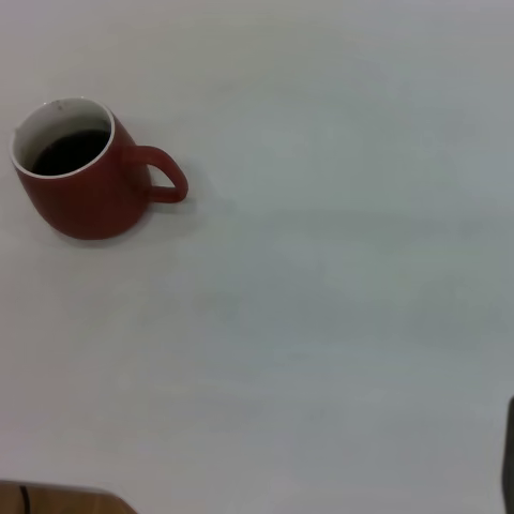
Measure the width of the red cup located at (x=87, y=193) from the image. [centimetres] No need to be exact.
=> 9
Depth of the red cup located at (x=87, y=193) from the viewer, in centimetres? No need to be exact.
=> 52
